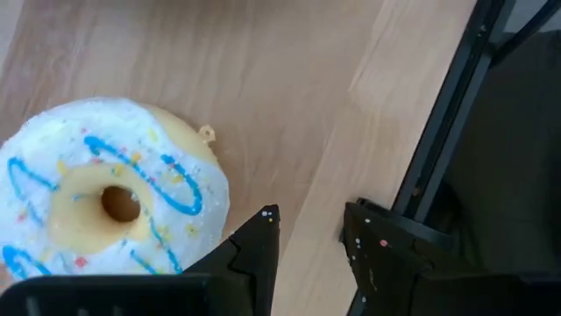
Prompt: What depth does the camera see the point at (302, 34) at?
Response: Roughly 12.8 cm.

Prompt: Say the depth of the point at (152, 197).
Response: Somewhere near 9.9 cm.

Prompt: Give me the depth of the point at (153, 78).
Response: Around 12.2 cm.

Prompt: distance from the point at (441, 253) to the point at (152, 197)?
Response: approx 8.9 cm

